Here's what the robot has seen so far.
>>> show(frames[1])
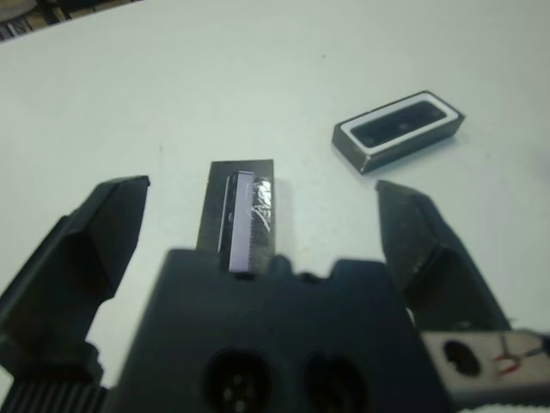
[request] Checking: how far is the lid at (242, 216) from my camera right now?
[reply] 17.6 cm.
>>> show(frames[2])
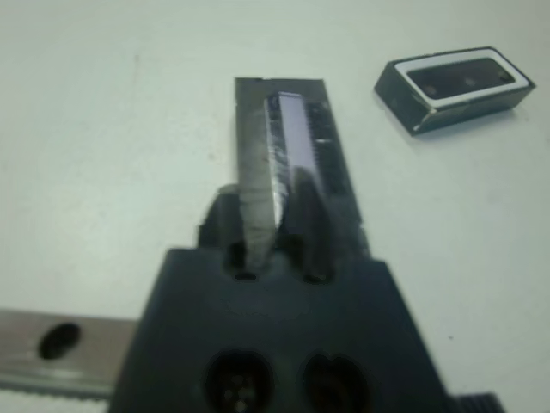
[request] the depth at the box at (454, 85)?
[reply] 16.5 cm.
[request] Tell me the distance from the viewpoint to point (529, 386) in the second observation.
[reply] 10.6 cm.
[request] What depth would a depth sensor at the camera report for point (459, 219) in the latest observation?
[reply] 14.2 cm.
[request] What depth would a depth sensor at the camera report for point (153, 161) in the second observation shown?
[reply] 14.5 cm.
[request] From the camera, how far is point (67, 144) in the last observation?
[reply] 14.7 cm.
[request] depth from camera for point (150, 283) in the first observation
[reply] 18.7 cm.
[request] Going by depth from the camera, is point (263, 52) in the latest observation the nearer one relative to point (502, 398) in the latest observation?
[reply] No.
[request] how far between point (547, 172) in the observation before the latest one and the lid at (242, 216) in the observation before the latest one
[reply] 25.8 cm.
